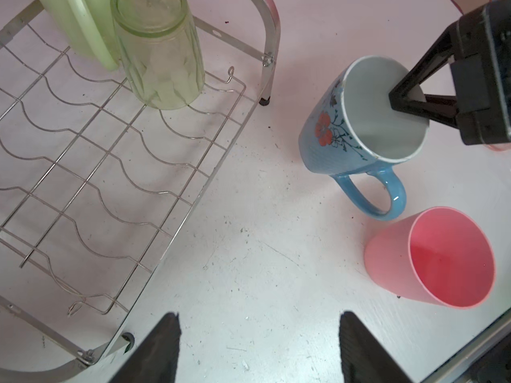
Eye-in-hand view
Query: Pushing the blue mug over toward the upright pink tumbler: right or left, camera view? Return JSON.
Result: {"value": "right"}
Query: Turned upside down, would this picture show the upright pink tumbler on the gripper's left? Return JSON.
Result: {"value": "yes"}
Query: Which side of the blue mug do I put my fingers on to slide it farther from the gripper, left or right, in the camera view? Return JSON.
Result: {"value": "left"}
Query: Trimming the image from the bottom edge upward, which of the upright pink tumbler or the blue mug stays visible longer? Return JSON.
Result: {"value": "the blue mug"}
